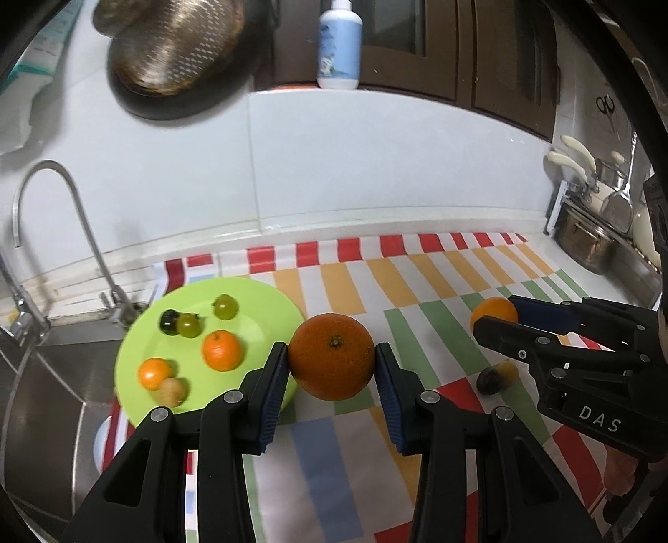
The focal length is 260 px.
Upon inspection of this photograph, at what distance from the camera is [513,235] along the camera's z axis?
46.9 cm

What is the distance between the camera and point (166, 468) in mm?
43

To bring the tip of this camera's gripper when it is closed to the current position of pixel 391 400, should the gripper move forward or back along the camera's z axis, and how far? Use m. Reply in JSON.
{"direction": "back", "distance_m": 0.051}

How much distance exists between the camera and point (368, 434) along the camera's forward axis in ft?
0.609

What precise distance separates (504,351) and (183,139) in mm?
393

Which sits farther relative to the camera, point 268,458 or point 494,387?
point 494,387

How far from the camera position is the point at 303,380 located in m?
0.105

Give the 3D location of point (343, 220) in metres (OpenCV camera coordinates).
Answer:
(0.019, -0.099, 0.394)

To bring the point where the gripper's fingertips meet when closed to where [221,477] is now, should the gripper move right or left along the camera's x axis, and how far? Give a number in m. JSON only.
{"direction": "left", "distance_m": 0.025}

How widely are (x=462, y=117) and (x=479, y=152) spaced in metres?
0.078

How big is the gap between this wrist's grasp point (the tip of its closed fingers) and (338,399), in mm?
29

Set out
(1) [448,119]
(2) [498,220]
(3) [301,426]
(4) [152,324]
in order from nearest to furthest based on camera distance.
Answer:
(3) [301,426]
(4) [152,324]
(1) [448,119]
(2) [498,220]

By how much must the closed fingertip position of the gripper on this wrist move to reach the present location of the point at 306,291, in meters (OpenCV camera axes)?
(-0.032, -0.025, 0.197)

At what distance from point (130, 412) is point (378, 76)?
0.550 metres

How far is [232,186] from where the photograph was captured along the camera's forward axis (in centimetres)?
32.0

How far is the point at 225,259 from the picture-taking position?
35.6 cm

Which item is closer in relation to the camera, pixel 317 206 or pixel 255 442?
pixel 255 442

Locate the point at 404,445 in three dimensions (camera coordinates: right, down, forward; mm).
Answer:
(21, 47, 61)

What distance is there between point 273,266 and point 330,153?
18.2 cm

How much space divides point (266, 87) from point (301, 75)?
0.183 ft

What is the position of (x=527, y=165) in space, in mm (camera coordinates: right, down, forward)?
(435, -263, 399)

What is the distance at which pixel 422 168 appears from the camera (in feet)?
1.212

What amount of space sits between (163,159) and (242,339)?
264 millimetres

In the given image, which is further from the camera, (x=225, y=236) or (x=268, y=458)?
(x=225, y=236)

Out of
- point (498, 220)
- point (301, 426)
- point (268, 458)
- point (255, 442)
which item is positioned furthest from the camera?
point (498, 220)

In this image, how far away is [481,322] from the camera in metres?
0.132

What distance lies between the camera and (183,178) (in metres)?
0.290
